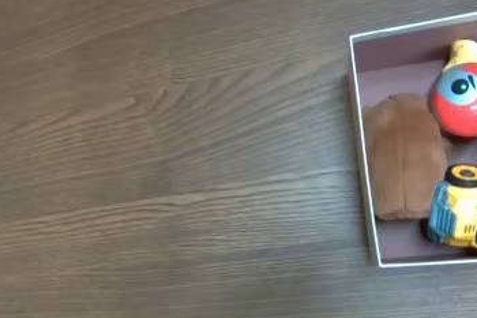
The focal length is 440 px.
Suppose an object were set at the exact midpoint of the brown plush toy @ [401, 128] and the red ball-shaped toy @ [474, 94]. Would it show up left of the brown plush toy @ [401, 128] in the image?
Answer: no
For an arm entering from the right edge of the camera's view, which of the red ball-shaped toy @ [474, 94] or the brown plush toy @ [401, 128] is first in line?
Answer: the red ball-shaped toy
